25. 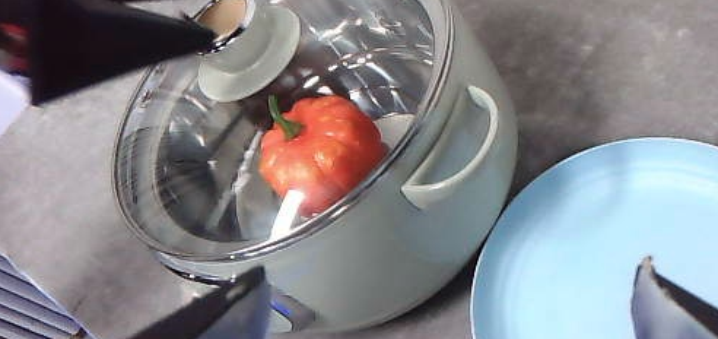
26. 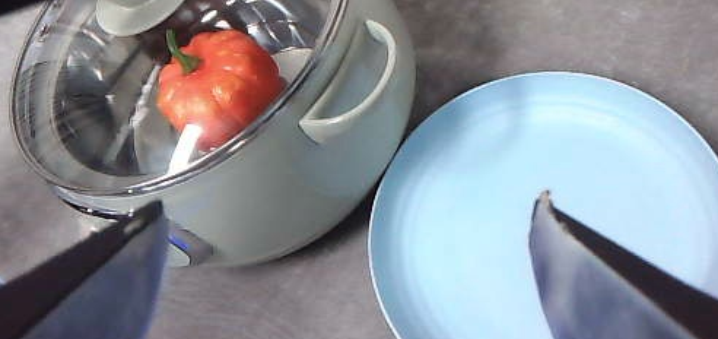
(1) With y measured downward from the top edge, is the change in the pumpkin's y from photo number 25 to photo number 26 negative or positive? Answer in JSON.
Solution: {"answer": "negative"}
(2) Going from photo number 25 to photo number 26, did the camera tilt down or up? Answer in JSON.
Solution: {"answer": "down"}
